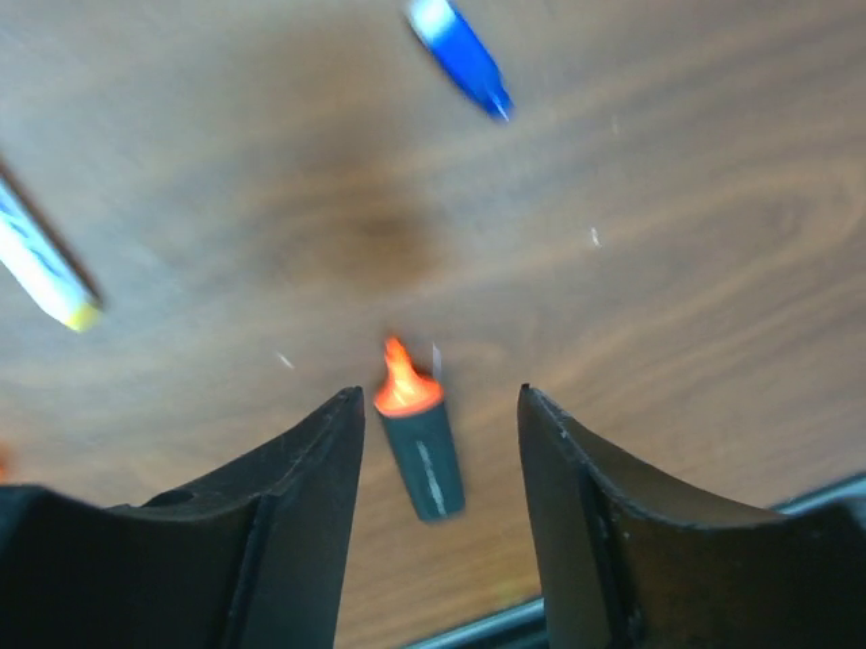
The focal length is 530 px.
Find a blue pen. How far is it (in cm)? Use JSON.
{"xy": [443, 30], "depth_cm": 15.4}
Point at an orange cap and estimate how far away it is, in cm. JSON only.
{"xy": [410, 392], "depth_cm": 20.9}
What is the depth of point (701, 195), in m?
0.210
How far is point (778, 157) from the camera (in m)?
0.209
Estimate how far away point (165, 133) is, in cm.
16.2
